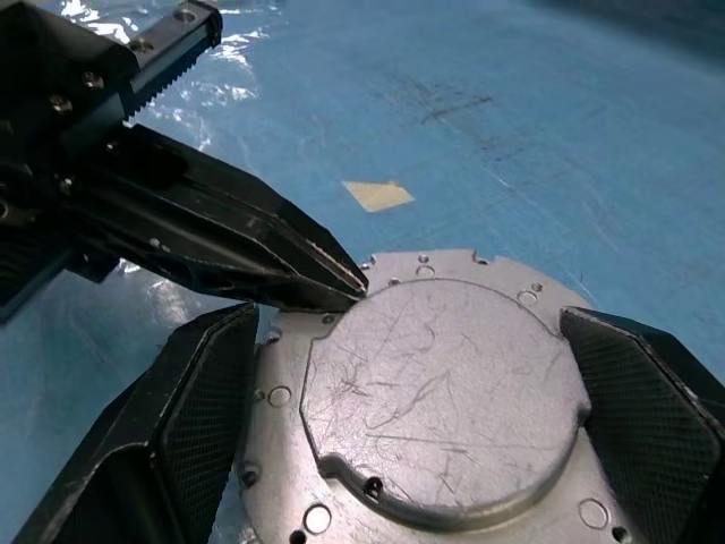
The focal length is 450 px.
- I'd like the distance from the camera to the lid at (448, 396).
- 8.4 cm
- Give me the direct distance from pixel (284, 33) to the lid at (448, 396).
- 36.3 cm
- Pixel (432, 474) or pixel (284, 33), which one's closer?
- pixel (432, 474)
